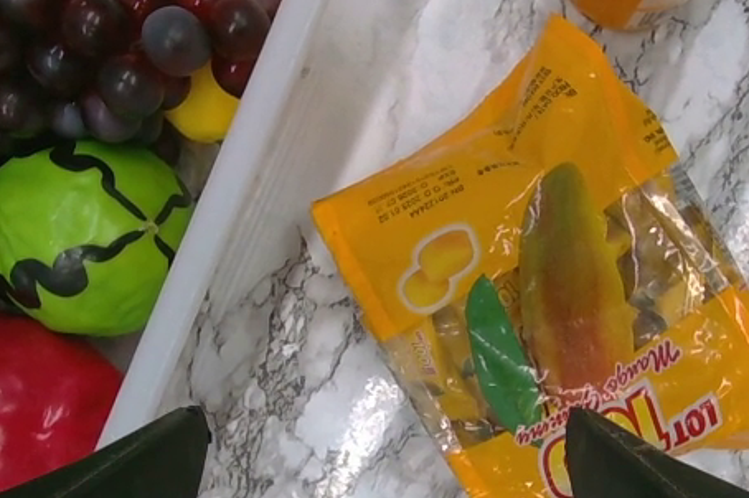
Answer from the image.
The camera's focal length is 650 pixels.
[request] From the tips of the fingers, how far forward along the approach axis is the white fruit basket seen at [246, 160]?
[reply] about 9.0 cm
[request] If we only count the gripper's forward direction, how far is the green fruit from the fingertips?
[reply] about 9.7 cm
[request] Robot, how far forward along the tool axis is the yellow snack bag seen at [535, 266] from your fingertips?
[reply] about 8.3 cm
[request] Does the hand's line of travel pass the yellow snack bag at a distance of 2 cm or less?
[reply] no
